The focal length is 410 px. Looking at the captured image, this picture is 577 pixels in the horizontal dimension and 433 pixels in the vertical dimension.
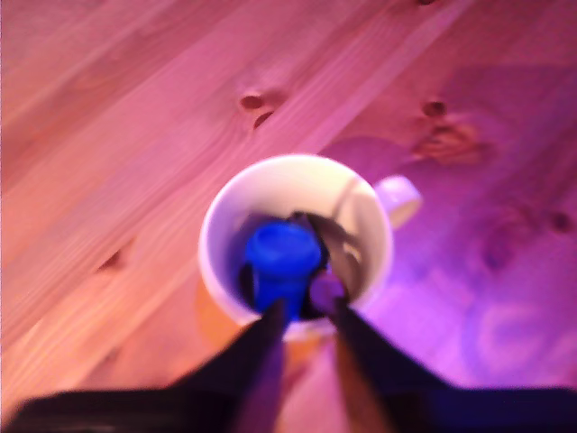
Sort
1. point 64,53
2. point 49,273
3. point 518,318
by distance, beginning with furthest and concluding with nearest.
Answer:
point 64,53
point 49,273
point 518,318

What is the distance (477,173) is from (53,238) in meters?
0.279

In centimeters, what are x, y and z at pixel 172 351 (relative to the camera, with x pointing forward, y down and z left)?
(23.6, 7.6, 6.9)

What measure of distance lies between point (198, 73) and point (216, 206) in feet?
0.559

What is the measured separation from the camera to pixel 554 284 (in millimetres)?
239

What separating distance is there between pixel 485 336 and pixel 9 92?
37.3 cm

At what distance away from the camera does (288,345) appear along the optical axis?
0.234 m

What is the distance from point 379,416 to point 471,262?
0.194 metres

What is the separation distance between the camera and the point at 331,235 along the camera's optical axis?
22.1 centimetres

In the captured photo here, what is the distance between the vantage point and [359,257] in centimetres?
20.5

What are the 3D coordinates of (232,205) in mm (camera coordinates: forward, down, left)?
(190, -7, 28)

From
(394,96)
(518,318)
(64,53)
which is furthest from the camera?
(64,53)

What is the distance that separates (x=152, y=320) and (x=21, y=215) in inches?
4.73

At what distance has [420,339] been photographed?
23.2cm

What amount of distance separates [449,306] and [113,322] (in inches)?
7.82

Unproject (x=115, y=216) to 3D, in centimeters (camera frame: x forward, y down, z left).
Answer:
(26.9, -0.2, 11.5)

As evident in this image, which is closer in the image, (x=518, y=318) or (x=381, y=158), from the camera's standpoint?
(x=518, y=318)

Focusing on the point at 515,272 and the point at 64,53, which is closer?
the point at 515,272

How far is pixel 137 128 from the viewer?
29.4 centimetres

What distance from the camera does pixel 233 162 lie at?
0.279m

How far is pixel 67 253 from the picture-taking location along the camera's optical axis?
261mm

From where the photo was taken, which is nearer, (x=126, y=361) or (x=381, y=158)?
(x=126, y=361)

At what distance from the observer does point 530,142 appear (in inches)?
10.76
